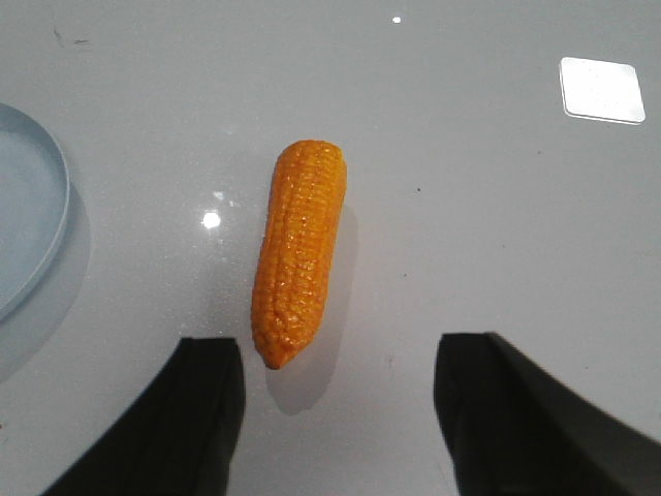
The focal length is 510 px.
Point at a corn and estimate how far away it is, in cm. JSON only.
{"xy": [308, 185], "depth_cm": 28.1}
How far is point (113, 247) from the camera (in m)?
0.306
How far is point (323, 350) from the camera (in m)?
0.280
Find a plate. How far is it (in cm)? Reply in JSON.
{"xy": [33, 165], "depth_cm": 33.2}
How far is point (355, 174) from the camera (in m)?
0.342
